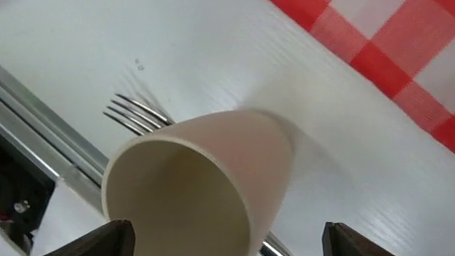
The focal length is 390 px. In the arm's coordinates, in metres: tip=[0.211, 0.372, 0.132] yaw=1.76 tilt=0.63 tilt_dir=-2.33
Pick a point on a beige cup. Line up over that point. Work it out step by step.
Beige cup: at (198, 183)
Spot straight below the gripper: (262, 194)
Gap right in the picture ≈ -0.053 m
Gap up in the picture ≈ -0.015 m, after correcting for the viewing angle (in raw pixels, the point is above the landing spot)
Picture right, in the arm's axes = (cos(yaw), sin(yaw)) = (cos(1.76), sin(1.76)) = (-0.188, 0.982)
Picture up, in the arm's axes = (-sin(yaw), cos(yaw)) = (-0.982, -0.188)
Move = gap right · picture right + gap up · picture up = -0.053 · (-0.188, 0.982) + (-0.015) · (-0.982, -0.188) = (0.025, -0.049) m
Goal = tip + move = (0.211, 0.372) + (0.025, -0.049) = (0.236, 0.323) m
Length of the move = √(0.025² + (-0.049)²) = 0.055 m
Lined up already (within 0.02 m)? 0.055 ≥ 0.02, so no
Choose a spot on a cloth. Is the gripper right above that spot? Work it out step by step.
Cloth: at (444, 24)
Spot straight below the gripper: (262, 194)
Gap right in the picture ≈ 0.068 m
Gap up in the picture ≈ 0.074 m
Picture right, in the arm's axes = (cos(yaw), sin(yaw)) = (cos(1.76), sin(1.76)) = (-0.188, 0.982)
Picture up, in the arm's axes = (-sin(yaw), cos(yaw)) = (-0.982, -0.188)
Move = gap right · picture right + gap up · picture up = 0.068 · (-0.188, 0.982) + 0.074 · (-0.982, -0.188) = (-0.085, 0.053) m
Goal = tip + move = (0.211, 0.372) + (-0.085, 0.053) = (0.126, 0.425) m
Length of the move = √((-0.085)² + 0.053²) = 0.100 m
Lined up (within 0.02 m)? 0.100 ≥ 0.02, so no
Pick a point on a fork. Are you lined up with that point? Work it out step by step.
Fork: at (138, 118)
Spot straight below the gripper: (262, 194)
Gap right in the picture ≈ -0.123 m
Gap up in the picture ≈ 0.011 m
Picture right, in the arm's axes = (cos(yaw), sin(yaw)) = (cos(1.76), sin(1.76)) = (-0.188, 0.982)
Picture up, in the arm's axes = (-sin(yaw), cos(yaw)) = (-0.982, -0.188)
Move = gap right · picture right + gap up · picture up = -0.123 · (-0.188, 0.982) + 0.011 · (-0.982, -0.188) = (0.012, -0.123) m
Goal = tip + move = (0.211, 0.372) + (0.012, -0.123) = (0.223, 0.249) m
Length of the move = √(0.012² + (-0.123)²) = 0.124 m
Lined up (within 0.02 m)? 0.124 ≥ 0.02, so no
